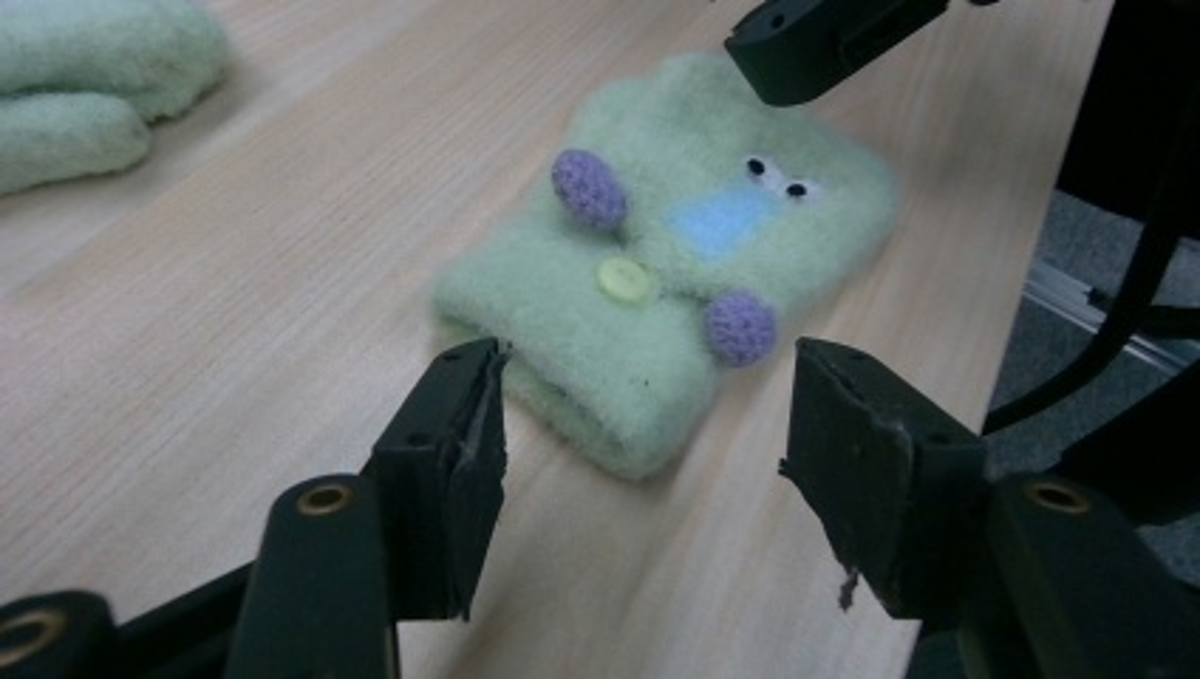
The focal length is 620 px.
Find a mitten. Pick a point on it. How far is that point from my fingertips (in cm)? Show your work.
Where the fingertips would meet: pixel (652, 380), depth ≈ 11.4 cm
Mitten: pixel (666, 284), depth ≈ 13.0 cm
Ahead = object depth - fingertip depth = 13.0 - 11.4 = 1.6 cm
Right of the fingertips ≈ 0.4 cm
Down from the fingertips ≈ -1.9 cm
Distance = √(ahead² + right² + down²) = √(1.6² + 0.4² + (-1.9)²) = 2.5 cm
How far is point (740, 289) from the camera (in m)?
0.13
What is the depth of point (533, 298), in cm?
12.0
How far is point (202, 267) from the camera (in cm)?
13.5
